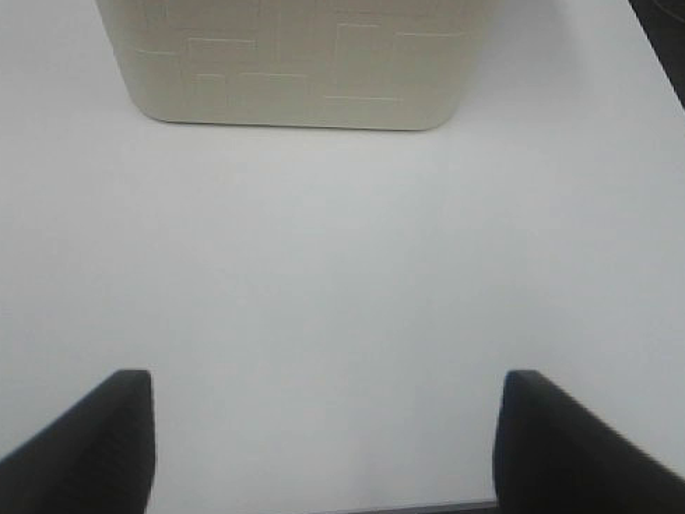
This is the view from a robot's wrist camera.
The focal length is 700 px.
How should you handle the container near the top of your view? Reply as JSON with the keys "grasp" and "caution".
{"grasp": "pinch one wall at the rim, with a finger on each side", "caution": "grip gently and keep it level in case something is inside"}
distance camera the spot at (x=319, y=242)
38 cm.
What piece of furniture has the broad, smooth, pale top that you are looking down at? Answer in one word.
Table
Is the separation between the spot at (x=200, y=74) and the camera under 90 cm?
Yes.
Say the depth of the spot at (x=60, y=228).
37 cm.
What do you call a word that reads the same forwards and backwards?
A palindrome
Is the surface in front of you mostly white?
Yes, the surface in front of you is mostly white.
